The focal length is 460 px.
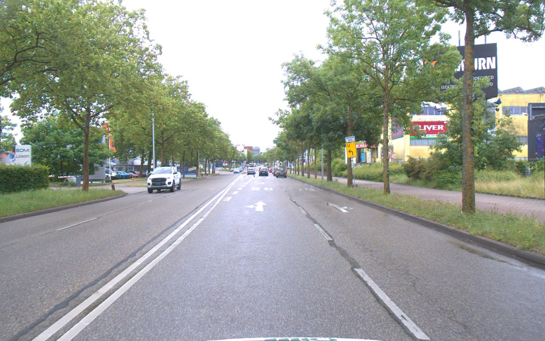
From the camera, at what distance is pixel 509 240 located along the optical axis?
30.7ft

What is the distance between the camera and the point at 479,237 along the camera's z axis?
10.3 metres

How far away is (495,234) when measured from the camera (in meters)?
9.93

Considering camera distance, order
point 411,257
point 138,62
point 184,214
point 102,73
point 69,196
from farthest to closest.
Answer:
1. point 138,62
2. point 69,196
3. point 102,73
4. point 184,214
5. point 411,257

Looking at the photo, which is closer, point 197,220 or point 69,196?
point 197,220

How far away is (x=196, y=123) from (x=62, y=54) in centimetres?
3543

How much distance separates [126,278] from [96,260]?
170 centimetres

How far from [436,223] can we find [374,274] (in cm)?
652

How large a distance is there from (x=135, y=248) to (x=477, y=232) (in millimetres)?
7576

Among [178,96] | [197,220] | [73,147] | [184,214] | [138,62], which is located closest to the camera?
[197,220]

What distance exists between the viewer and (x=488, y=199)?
64.4ft

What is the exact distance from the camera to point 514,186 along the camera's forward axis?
70.5 ft

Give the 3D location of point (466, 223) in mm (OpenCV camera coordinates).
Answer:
(4771, 1325, 11527)

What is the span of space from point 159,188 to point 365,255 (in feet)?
89.2

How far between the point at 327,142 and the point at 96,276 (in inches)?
1235

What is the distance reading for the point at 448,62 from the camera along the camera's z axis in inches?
875

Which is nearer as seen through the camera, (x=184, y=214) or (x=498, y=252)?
(x=498, y=252)

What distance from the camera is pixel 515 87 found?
7289cm

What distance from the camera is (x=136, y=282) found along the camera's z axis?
621 centimetres

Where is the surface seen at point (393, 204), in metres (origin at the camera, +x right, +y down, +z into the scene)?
(4.58, 1.37, 17.97)

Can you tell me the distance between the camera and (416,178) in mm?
36369

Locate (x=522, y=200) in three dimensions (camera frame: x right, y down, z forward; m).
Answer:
(9.90, 1.26, 18.47)

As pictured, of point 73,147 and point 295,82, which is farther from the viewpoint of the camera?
point 73,147
